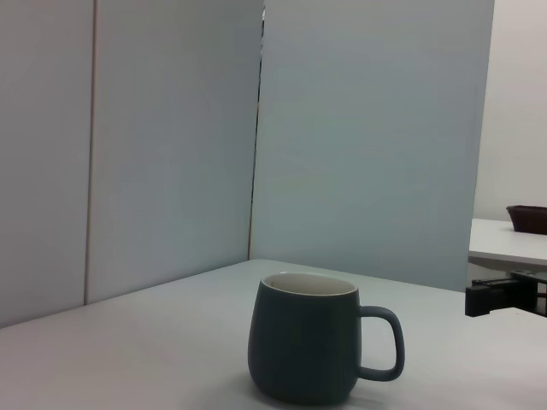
Question: From the camera, how far is the point at (102, 319)?
Answer: 58.1cm

Question: does the camera sit more than 68cm from the point at (334, 114)
Return a boolean.
Answer: true

Question: Depth estimate for the point at (412, 65), please.
Answer: 87.2cm

Question: Is the point at (488, 133) nearer to the point the photo was taken from than the point at (455, 224)? Return a boolean.
Answer: false

